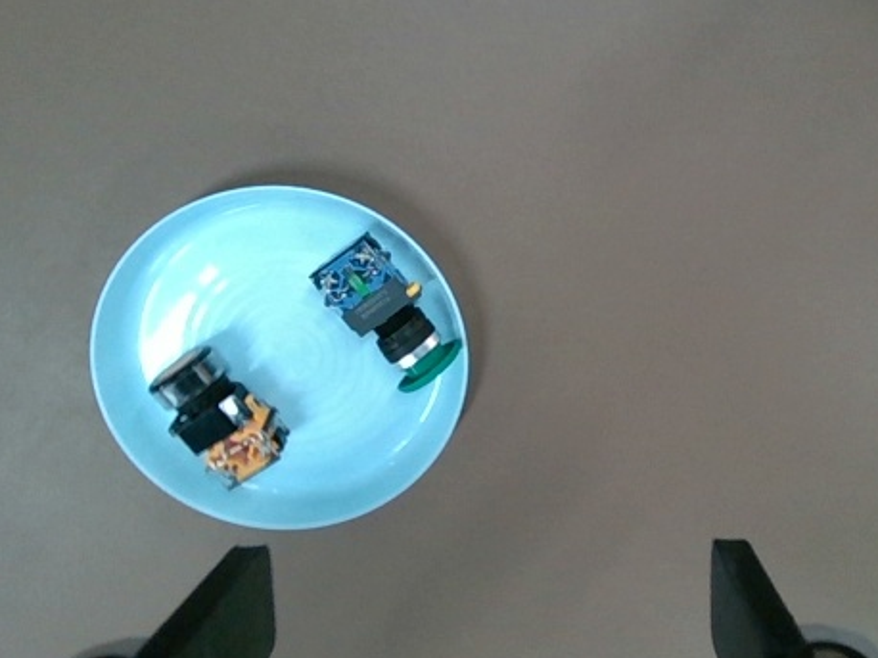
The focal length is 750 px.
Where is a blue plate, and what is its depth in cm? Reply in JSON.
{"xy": [215, 277], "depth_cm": 37.8}
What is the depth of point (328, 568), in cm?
42.9
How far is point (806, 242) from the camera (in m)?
0.42
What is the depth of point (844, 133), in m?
0.41
